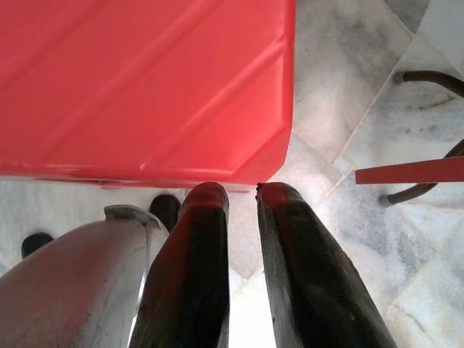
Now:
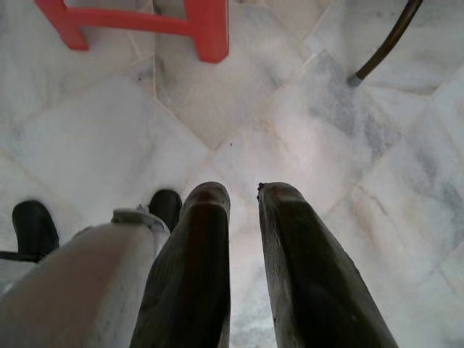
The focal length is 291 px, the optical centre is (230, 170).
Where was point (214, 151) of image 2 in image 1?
[247, 279]
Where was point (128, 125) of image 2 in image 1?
hidden
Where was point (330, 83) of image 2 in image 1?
[361, 204]
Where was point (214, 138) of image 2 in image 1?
[247, 267]
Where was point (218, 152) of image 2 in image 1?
[251, 280]
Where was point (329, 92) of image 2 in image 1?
[360, 213]
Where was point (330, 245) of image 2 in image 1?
on the gripper
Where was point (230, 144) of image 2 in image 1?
[263, 272]
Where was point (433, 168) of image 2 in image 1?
out of view
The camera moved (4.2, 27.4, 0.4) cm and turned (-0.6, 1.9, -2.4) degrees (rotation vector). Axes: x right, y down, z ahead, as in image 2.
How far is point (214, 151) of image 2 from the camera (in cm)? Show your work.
Match in image 1: (247, 279)
Lens distortion: small
With the camera's turn undone = (247, 279) rotated by (0.6, -1.9, 2.4) degrees = (233, 276)
Shift in y = 276 - 151 = 125 px
Pixels from centre = 276 - 170 = 106 px
Depth = (focal length · move down - pixels from centre · move ahead) / shift = (291 · 27.4 - 106 · 0.4) / 125 = (7973.4 - 42.4) / 125 = 7931 / 125 = 63.4 cm
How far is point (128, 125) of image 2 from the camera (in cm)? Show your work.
Match in image 1: hidden, so can't triangulate
Estimated depth ≈ 61.5 cm
